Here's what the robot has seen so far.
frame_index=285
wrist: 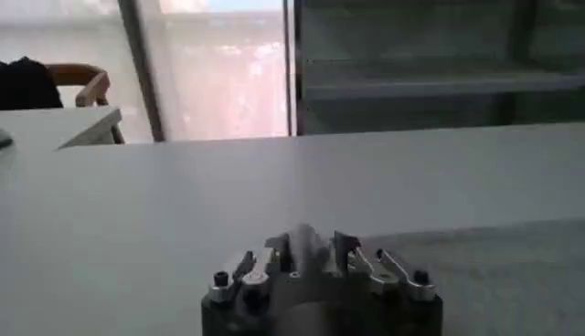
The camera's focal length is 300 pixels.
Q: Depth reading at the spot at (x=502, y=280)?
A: 18.9 centimetres.
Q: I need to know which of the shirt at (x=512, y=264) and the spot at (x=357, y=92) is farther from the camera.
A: The spot at (x=357, y=92).
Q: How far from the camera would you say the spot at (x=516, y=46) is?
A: 120.3 centimetres.
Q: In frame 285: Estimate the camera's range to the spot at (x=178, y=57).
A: 141.5 centimetres.
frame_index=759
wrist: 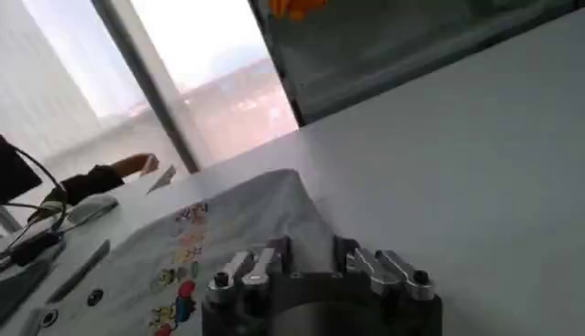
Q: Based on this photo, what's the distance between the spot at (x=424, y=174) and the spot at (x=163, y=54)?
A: 164.3 centimetres.
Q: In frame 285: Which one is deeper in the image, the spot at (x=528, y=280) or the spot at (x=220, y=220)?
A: The spot at (x=220, y=220).
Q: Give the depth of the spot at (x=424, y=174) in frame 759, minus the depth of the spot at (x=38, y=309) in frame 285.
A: 9.0 centimetres.
